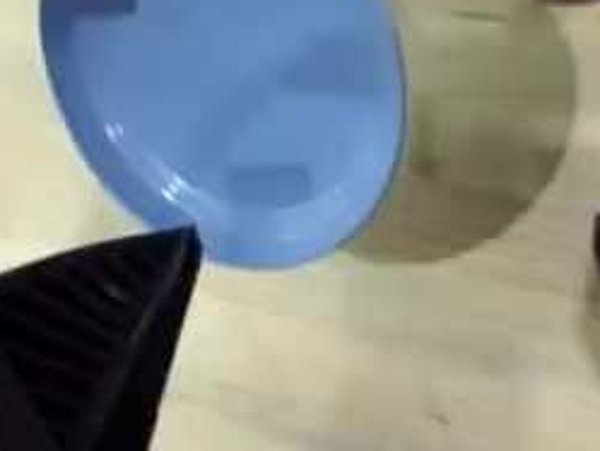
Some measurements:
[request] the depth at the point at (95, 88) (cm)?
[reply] Roughly 40.6 cm from the viewpoint.
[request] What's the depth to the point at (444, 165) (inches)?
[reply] Roughly 18.1 in.
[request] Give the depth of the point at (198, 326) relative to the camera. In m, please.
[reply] It's about 0.541 m away.
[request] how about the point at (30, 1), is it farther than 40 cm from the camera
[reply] Yes
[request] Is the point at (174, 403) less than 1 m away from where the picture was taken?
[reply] Yes
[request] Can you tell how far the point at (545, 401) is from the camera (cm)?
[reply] It's roughly 42.6 cm from the lens.
